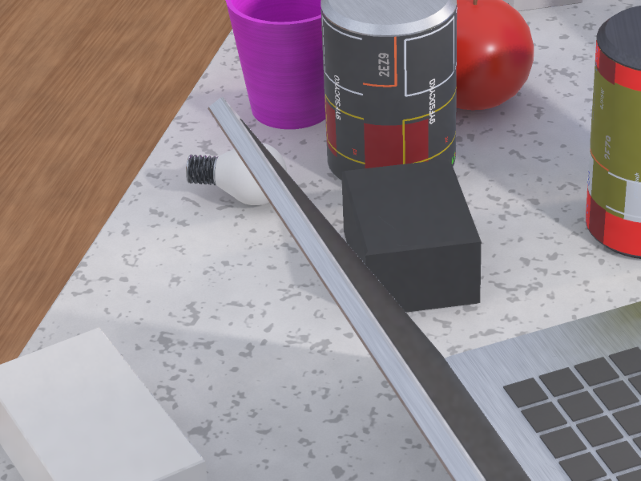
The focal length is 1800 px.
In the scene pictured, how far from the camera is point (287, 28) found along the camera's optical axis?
102.2 centimetres

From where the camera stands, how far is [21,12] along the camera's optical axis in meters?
2.61

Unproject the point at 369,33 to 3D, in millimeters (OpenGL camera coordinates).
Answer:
(26, 109, -950)

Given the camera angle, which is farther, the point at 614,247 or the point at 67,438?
the point at 614,247

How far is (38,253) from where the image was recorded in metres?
2.13

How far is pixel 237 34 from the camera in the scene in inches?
41.15

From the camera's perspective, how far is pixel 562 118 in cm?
107.3

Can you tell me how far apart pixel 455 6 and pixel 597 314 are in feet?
0.62

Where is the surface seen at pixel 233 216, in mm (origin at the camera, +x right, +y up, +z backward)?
(-49, 13, -1003)

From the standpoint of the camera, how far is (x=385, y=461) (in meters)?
0.84

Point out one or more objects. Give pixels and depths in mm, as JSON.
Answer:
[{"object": "block", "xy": [414, 232], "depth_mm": 913}, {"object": "cup", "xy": [281, 59], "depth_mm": 1038}]

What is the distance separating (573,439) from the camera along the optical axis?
827 mm

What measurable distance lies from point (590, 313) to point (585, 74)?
0.24 meters

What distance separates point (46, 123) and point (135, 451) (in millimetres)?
1609

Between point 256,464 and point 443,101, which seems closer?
point 256,464

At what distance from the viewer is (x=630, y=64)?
0.89 meters

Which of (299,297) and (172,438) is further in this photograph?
(299,297)

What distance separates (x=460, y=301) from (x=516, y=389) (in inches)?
3.29
